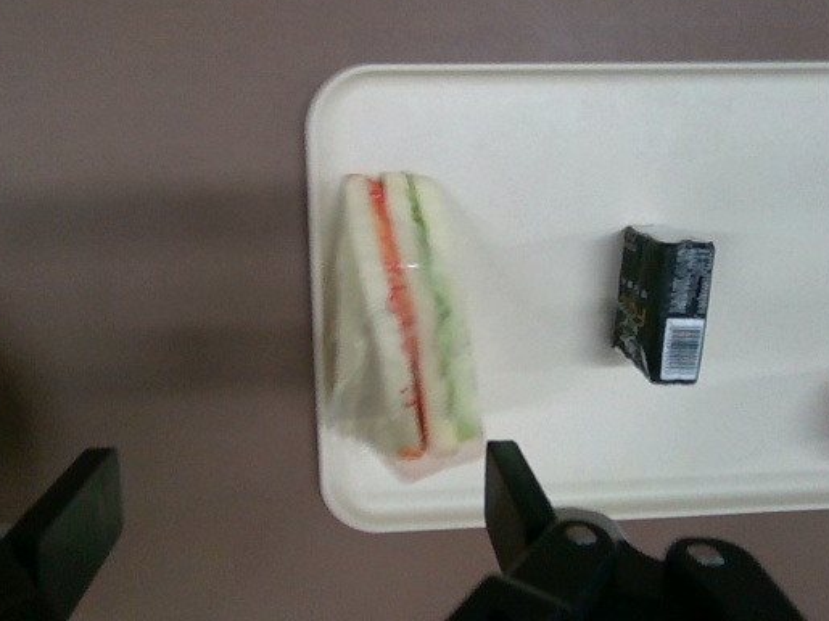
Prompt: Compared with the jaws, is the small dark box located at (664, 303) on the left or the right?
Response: right

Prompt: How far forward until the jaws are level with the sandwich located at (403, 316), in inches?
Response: 5.1 in

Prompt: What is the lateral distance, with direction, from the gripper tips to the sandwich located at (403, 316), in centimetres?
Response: 1.9 cm to the right

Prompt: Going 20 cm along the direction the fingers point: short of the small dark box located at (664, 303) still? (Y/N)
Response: N

